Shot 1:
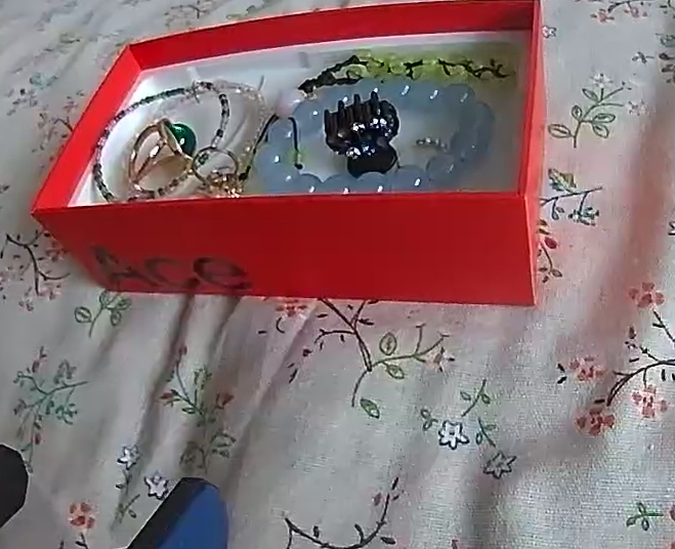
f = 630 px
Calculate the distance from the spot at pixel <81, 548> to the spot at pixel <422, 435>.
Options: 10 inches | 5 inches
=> 5 inches
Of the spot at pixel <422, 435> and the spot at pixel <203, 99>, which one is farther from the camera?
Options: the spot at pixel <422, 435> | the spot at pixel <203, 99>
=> the spot at pixel <203, 99>
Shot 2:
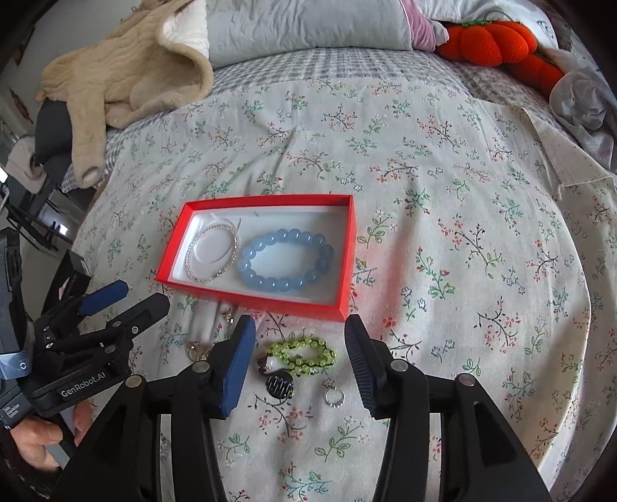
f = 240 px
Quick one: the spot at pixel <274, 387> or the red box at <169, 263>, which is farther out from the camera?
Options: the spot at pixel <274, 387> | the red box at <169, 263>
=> the red box at <169, 263>
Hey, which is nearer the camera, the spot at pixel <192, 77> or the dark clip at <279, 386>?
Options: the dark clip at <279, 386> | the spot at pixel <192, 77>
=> the dark clip at <279, 386>
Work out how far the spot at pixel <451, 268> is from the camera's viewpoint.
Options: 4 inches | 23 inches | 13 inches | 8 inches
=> 8 inches
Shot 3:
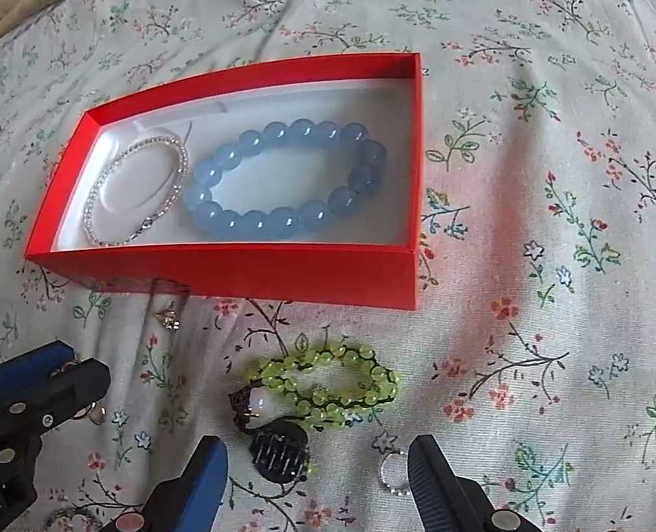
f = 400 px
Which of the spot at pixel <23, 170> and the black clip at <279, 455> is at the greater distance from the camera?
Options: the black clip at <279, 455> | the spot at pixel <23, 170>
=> the spot at pixel <23, 170>
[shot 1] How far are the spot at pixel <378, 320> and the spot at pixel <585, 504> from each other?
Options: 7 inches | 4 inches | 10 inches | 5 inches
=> 4 inches
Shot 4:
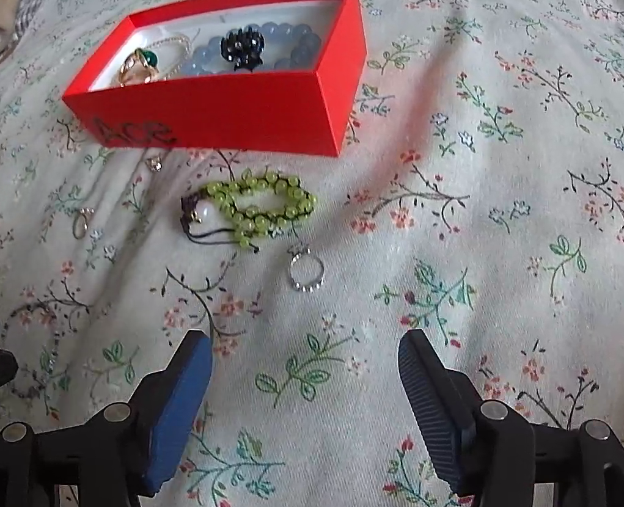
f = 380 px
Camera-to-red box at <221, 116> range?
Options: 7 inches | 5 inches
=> 7 inches
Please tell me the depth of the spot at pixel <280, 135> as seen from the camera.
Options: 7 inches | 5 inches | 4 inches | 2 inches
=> 7 inches
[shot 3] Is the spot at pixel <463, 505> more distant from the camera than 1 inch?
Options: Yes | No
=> Yes
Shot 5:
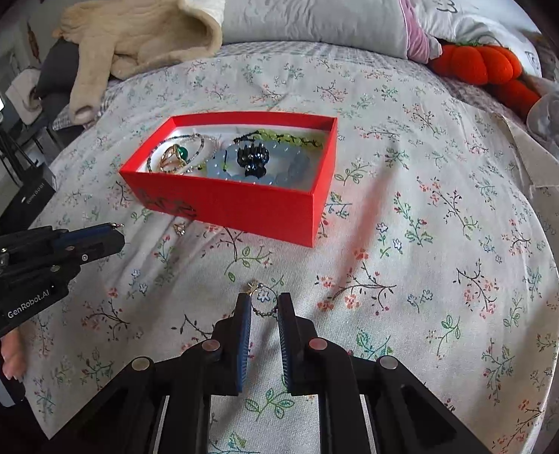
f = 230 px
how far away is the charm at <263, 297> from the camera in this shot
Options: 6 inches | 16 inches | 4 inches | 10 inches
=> 6 inches
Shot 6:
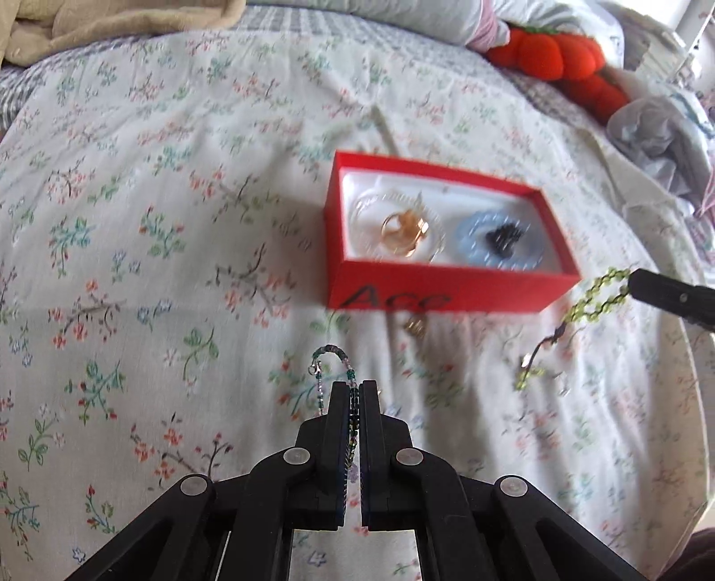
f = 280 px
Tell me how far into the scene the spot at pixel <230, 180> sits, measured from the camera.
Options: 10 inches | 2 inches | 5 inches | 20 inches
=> 10 inches
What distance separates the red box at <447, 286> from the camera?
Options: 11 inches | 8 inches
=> 8 inches
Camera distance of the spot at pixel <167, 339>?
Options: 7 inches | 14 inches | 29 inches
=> 7 inches
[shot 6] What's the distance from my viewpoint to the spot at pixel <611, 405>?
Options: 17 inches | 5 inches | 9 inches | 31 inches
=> 9 inches
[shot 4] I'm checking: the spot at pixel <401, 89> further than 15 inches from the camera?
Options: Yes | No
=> No
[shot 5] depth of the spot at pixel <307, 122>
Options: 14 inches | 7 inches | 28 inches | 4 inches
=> 7 inches
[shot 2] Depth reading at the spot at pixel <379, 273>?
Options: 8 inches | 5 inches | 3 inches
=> 8 inches
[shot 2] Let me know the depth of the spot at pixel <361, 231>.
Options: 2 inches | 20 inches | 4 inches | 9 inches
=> 9 inches
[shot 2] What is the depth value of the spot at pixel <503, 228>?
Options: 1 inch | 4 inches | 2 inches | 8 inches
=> 8 inches
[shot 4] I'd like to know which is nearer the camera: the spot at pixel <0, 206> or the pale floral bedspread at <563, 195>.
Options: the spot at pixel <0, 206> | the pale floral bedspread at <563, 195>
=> the pale floral bedspread at <563, 195>
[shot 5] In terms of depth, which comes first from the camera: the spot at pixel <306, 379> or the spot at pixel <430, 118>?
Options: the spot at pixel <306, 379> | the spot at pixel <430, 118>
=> the spot at pixel <306, 379>
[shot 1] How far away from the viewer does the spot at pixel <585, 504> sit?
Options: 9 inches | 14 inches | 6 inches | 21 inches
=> 6 inches
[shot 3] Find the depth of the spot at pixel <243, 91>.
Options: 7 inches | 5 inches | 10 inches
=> 7 inches
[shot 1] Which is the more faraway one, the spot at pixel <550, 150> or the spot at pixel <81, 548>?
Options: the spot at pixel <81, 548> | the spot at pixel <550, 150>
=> the spot at pixel <550, 150>
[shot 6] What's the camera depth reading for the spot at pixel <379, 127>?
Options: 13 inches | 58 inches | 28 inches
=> 13 inches
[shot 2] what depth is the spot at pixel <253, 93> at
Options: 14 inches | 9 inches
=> 14 inches
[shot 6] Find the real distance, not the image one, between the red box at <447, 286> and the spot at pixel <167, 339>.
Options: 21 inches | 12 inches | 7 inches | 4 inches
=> 7 inches
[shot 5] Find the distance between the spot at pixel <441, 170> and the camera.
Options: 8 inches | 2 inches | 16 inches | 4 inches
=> 8 inches
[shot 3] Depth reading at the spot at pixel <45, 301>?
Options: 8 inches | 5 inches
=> 8 inches
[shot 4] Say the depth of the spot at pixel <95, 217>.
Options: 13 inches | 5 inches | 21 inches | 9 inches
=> 9 inches
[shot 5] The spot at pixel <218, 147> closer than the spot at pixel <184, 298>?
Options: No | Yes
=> No
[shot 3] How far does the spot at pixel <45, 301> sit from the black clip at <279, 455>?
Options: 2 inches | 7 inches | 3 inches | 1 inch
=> 7 inches
